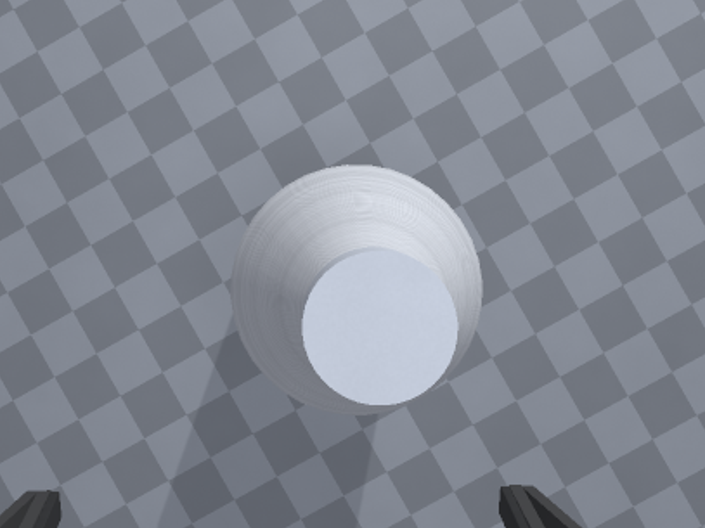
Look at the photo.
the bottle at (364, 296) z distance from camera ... 15.4 centimeters
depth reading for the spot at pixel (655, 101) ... 37.2 centimeters
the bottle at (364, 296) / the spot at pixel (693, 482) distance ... 29.4 centimeters
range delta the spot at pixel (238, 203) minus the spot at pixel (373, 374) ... 20.8 centimeters
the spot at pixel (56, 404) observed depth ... 36.5 centimeters
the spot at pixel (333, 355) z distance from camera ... 15.4 centimeters
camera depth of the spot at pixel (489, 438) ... 38.0 centimeters
